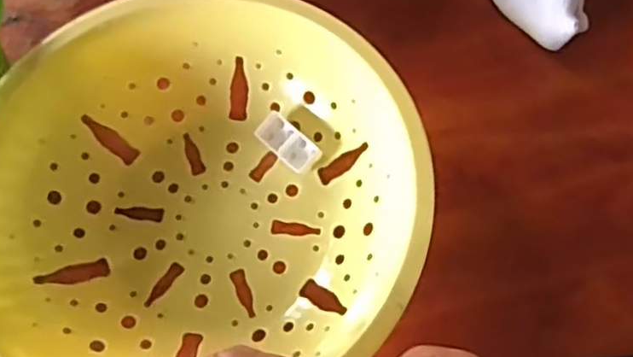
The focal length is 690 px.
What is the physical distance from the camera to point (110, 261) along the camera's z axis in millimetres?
434

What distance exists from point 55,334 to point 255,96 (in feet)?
0.59

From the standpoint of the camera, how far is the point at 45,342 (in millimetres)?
385

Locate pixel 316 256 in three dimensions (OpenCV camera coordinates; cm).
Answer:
(0.2, 4.7, 42.1)

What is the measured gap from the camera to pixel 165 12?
43.4 cm

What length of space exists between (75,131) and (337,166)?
0.16 m

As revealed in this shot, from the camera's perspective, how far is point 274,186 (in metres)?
0.44

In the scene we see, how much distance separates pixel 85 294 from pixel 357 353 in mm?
174

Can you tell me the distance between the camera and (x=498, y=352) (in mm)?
397

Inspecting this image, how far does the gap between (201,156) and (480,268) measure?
0.19 meters

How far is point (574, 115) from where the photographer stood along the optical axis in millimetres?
430

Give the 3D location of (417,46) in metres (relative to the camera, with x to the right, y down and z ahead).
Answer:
(0.070, -0.091, 0.464)

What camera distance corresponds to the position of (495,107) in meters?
0.44

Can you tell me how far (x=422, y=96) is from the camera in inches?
17.76

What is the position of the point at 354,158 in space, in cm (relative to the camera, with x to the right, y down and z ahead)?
(2.5, -1.3, 42.4)

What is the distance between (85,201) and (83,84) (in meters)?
0.07

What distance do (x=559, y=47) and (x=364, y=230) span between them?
17.9 centimetres

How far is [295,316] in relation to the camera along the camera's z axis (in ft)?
1.33
